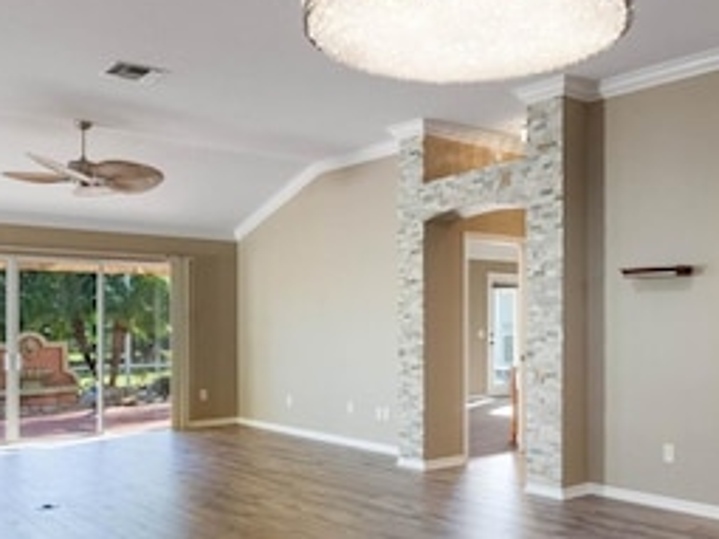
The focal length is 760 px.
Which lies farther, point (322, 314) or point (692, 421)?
point (322, 314)

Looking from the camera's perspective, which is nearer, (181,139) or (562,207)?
(562,207)

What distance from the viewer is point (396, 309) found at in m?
7.58

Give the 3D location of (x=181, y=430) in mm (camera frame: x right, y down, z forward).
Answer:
(-2143, 2032, 9695)

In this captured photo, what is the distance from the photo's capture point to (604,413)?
215 inches

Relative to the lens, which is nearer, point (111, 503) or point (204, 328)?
point (111, 503)

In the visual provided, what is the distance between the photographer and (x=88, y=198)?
29.3ft

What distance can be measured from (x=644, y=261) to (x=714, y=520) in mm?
1843

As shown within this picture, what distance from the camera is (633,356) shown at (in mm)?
5291

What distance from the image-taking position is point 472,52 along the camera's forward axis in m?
2.35

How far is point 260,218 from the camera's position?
10.00m

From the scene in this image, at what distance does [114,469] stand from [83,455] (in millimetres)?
1045

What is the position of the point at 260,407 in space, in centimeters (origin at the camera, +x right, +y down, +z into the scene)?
(-120, 179, 983)

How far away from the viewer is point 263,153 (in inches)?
328

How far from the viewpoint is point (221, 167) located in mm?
8625

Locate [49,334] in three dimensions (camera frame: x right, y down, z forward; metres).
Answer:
(-3.57, 0.81, 9.50)

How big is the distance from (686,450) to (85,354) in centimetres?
736

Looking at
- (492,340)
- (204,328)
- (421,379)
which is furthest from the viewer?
(492,340)

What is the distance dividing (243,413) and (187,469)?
3.16 meters

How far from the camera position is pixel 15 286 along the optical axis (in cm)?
925

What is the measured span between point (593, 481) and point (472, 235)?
2941 millimetres

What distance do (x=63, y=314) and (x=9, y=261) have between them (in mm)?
847

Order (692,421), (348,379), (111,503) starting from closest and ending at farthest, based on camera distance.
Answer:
1. (692,421)
2. (111,503)
3. (348,379)
